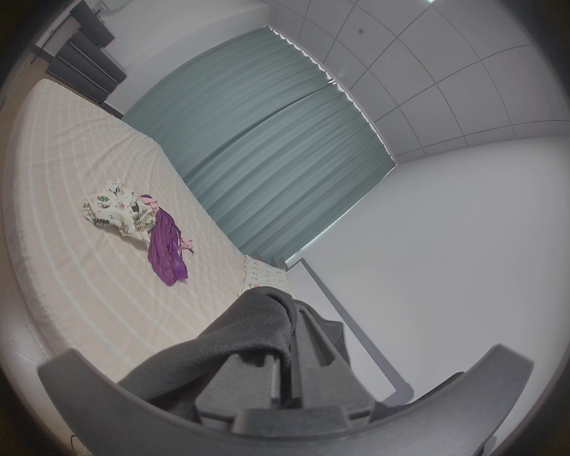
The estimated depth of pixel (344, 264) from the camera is 109.6 centimetres.
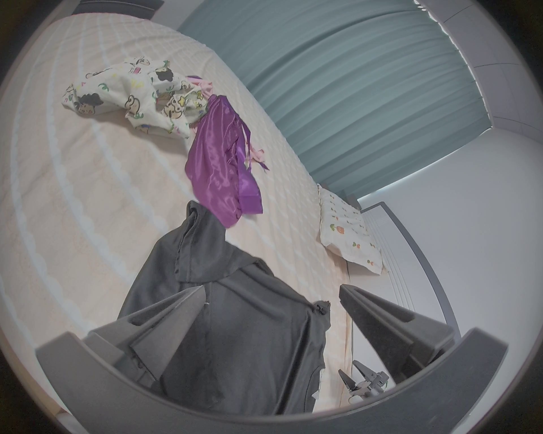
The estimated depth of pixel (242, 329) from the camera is 19.2 centimetres.
